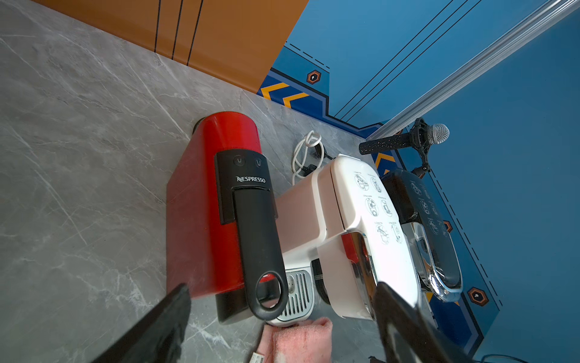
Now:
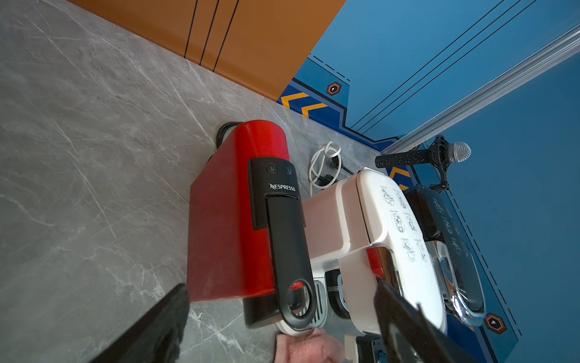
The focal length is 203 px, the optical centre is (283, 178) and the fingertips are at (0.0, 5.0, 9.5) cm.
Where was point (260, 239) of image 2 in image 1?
[228, 234]
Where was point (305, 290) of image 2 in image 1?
[277, 281]
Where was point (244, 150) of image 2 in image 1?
[211, 144]
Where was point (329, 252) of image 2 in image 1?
[307, 241]
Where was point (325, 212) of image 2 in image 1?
[302, 201]
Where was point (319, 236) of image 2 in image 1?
[298, 226]
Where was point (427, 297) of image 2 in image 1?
[402, 279]
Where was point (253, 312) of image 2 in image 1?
[226, 308]
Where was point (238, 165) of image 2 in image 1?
[206, 160]
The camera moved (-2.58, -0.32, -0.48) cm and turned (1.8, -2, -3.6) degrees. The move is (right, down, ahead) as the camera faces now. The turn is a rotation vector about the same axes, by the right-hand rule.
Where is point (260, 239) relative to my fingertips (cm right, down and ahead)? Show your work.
Same point in image 1: (228, 234)
Lens distortion: small
Corrected for the turn = (228, 234) rotated by (-1.8, 2, 3.6) degrees = (231, 237)
Shift in x = 231 - 260 = -29 px
Pixels from centre = 231 - 283 = -52 px
Depth = (focal length · move right - pixels from centre · move ahead) / shift = (203 · (-2.58) - (-52) · (-0.48)) / (-29) = (-523.74 - 24.96) / (-29) = -548.7 / (-29) = 18.9 cm
Right of the camera ≈ -2.1 cm
Down from the camera ≈ 5.3 cm
From the fingertips = (right, down, depth) - fingertips = (-2.1, 5.3, 18.9) - (0.0, 5.0, 9.5) = (-2.1, 0.3, 9.4) cm
If I closed now, would that point be between the fingertips? no
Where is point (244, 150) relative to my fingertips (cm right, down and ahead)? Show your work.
Same point in image 1: (211, 144)
Lens distortion: small
Corrected for the turn = (211, 144) rotated by (-1.8, 2, 3.6) degrees = (221, 147)
Shift in x = 221 - 244 = -23 px
Pixels from centre = 221 - 283 = -62 px
Depth = (focal length · move right - pixels from centre · move ahead) / shift = (203 · (-2.58) - (-62) · (-0.48)) / (-23) = (-523.74 - 29.76) / (-23) = -553.5 / (-23) = 24.1 cm
Right of the camera ≈ -4.6 cm
Down from the camera ≈ -3.1 cm
From the fingertips = (right, down, depth) - fingertips = (-4.6, -3.1, 24.1) - (0.0, 5.0, 9.5) = (-4.6, -8.1, 14.6) cm
If I closed now, would that point be between the fingertips? no
